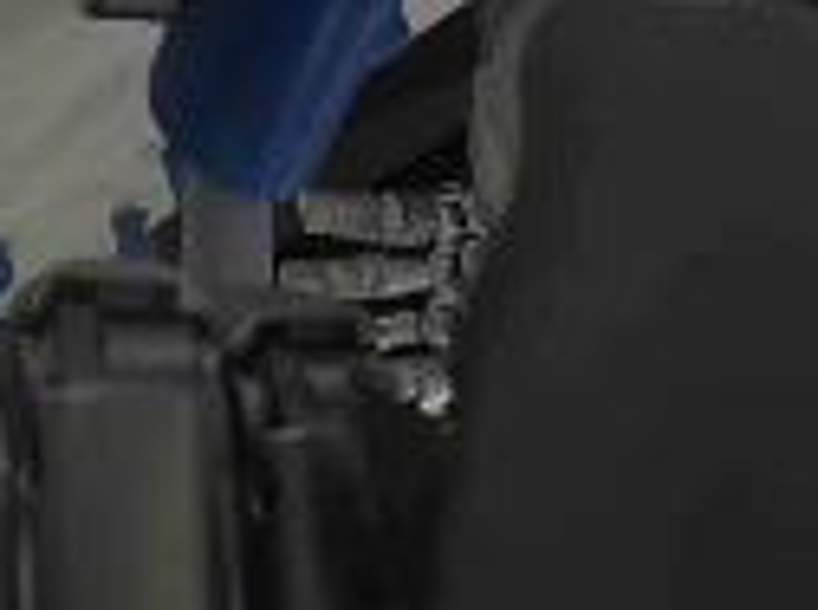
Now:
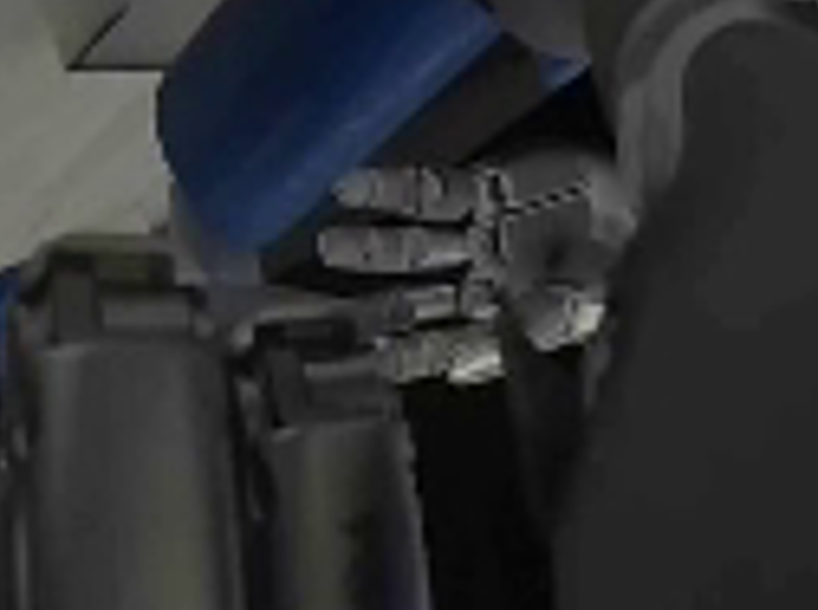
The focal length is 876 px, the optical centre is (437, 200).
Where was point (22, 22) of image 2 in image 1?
out of view
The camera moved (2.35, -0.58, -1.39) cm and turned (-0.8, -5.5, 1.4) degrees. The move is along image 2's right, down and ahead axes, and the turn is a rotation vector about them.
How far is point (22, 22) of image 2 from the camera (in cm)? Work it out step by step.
In image 1: out of view, so can't triangulate
Depth: about 16.7 cm
